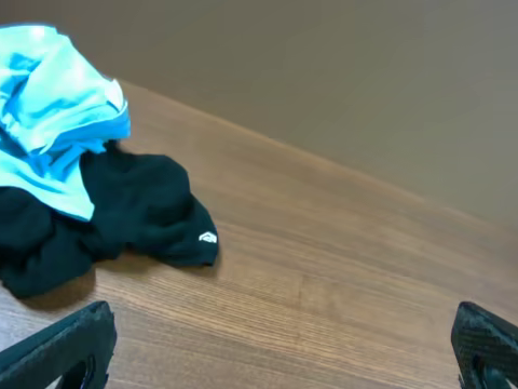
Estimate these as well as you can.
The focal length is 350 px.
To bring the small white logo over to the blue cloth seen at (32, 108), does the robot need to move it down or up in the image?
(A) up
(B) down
(A) up

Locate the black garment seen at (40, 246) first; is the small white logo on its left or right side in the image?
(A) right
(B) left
(A) right

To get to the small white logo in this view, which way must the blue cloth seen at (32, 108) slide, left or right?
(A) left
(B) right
(B) right

